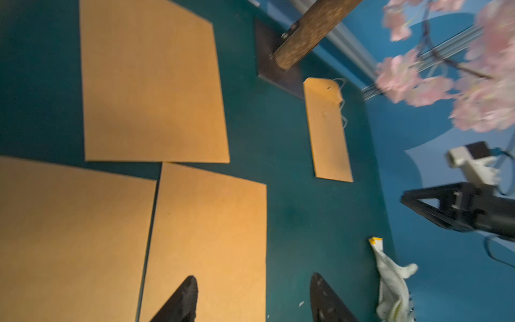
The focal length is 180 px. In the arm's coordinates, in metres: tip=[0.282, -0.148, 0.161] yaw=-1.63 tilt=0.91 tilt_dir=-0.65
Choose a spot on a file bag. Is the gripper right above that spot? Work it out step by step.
File bag: pixel (327, 139)
Where the gripper would land: (179, 247)
Error right in the picture ≈ 0.350 m
Error up in the picture ≈ 0.224 m
Picture right, in the arm's axes = (cos(yaw), sin(yaw)) = (cos(-1.63), sin(-1.63)) = (-0.059, -0.998)
Picture up, in the arm's axes = (-sin(yaw), cos(yaw)) = (0.998, -0.059)
Move = error right · picture right + error up · picture up = 0.350 · (-0.059, -0.998) + 0.224 · (0.998, -0.059) = (0.203, -0.363) m
Goal = tip + move = (0.282, -0.148) + (0.203, -0.363) = (0.485, -0.511) m
Distance to move = √(0.203² + (-0.363)²) = 0.416 m
Lined up (within 0.02 m)? 0.416 ≥ 0.02, so no
